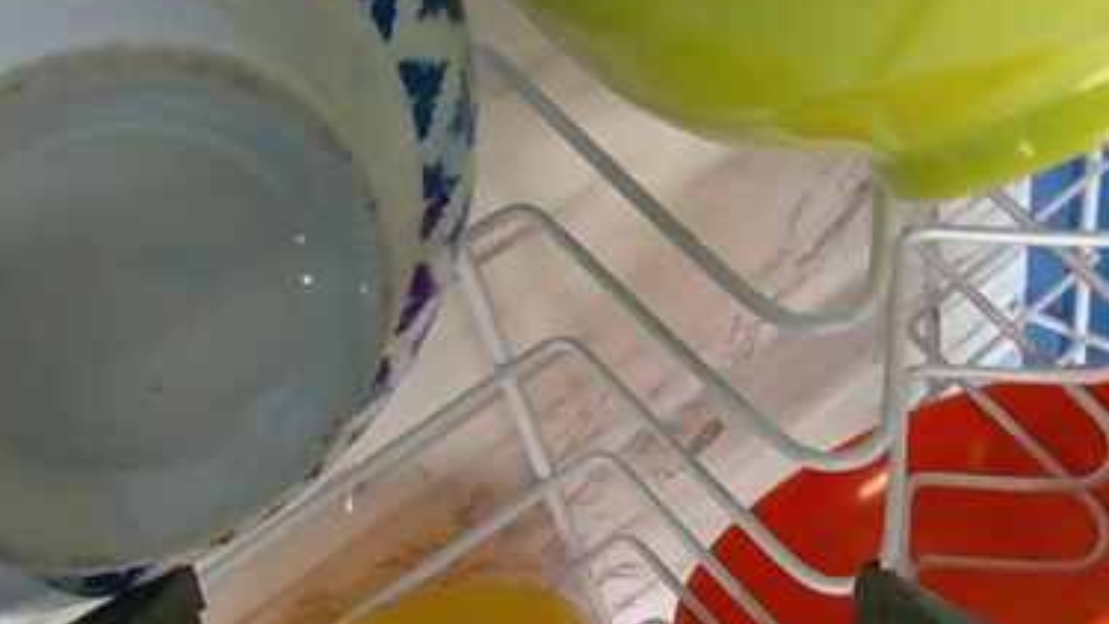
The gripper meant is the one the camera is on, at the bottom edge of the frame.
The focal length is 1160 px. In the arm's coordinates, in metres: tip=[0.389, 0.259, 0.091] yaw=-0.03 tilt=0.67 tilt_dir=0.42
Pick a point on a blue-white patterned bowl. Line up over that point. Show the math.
Blue-white patterned bowl: pixel (39, 110)
Going straight down, the gripper lands at: (263, 353)
Gap right in the image: about -0.045 m
Gap up in the image: about 0.073 m
Image right, in the arm's axes = (cos(yaw), sin(yaw)) = (cos(-0.03), sin(-0.03)) = (1.000, -0.030)
Image up, in the arm's axes = (-sin(yaw), cos(yaw)) = (0.030, 1.000)
Move = gap right * image right + gap up * image up = -0.045 * (1.000, -0.030) + 0.073 * (0.030, 1.000) = (-0.043, 0.074) m
Goal = tip + move = (0.389, 0.259) + (-0.043, 0.074) = (0.346, 0.333) m
Length of the move = sqrt((-0.043)^2 + 0.074^2) = 0.086 m
Already lined up (within 0.02 m)? 0.086 >= 0.02, so no
